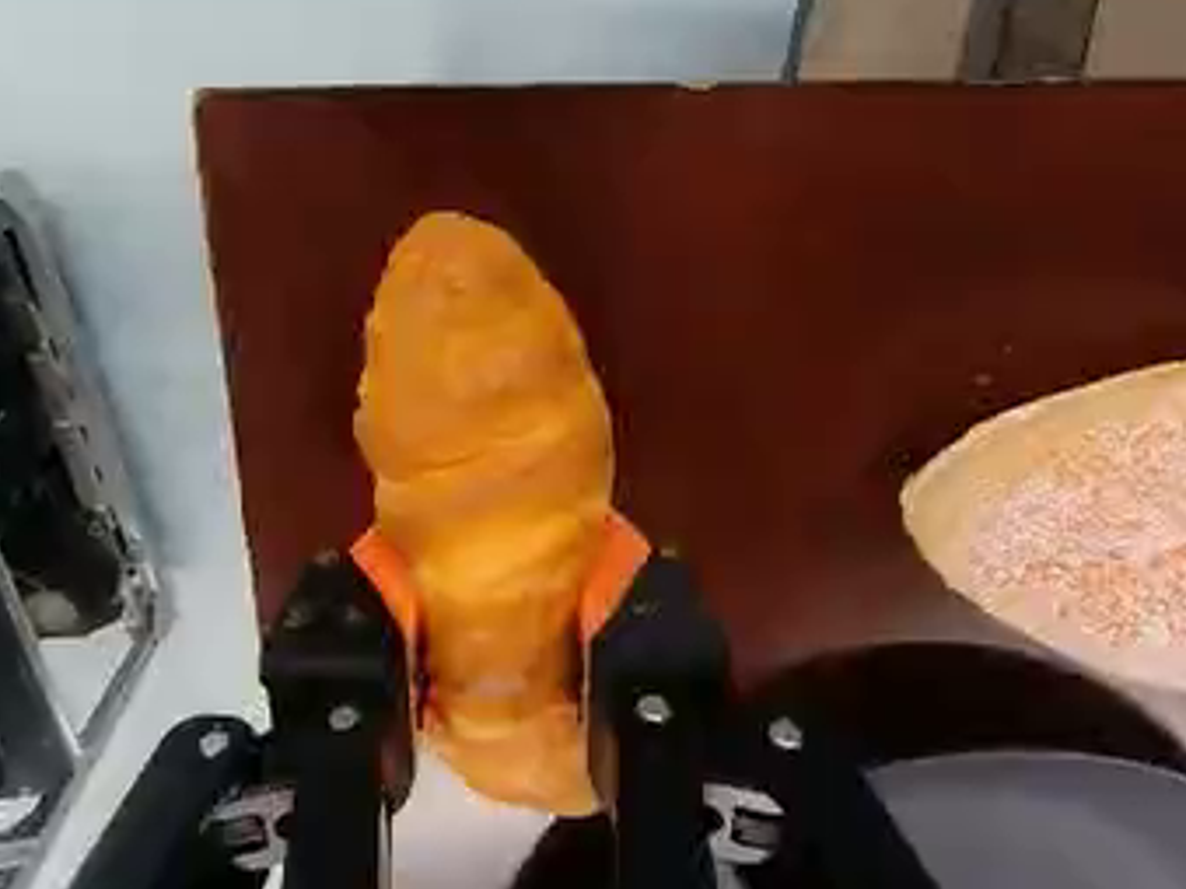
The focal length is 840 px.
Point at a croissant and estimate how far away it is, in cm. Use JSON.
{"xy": [484, 386], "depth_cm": 14.7}
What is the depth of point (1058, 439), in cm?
16.5
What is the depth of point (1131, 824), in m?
0.23
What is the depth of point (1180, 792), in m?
0.22
